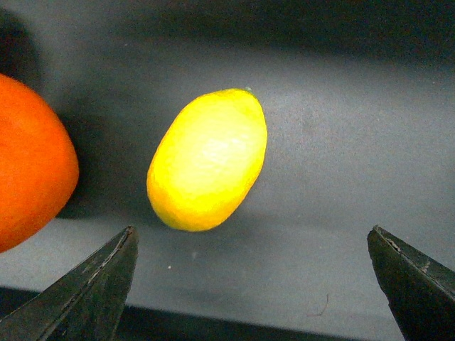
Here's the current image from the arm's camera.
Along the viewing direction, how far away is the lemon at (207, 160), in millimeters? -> 130 millimeters
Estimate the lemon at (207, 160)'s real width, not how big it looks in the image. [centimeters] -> 5.1 centimeters
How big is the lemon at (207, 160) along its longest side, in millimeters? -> 82 millimeters
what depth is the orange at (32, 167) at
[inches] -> 5.3 inches
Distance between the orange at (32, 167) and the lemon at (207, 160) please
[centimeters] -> 8.4 centimeters
